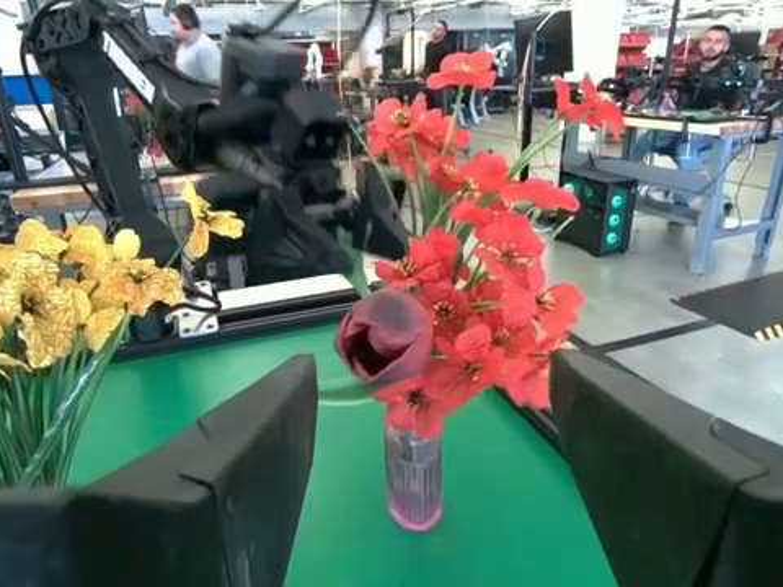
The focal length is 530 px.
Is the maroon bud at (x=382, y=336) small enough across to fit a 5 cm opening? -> yes
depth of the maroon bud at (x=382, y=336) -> Approximately 19.3 cm.
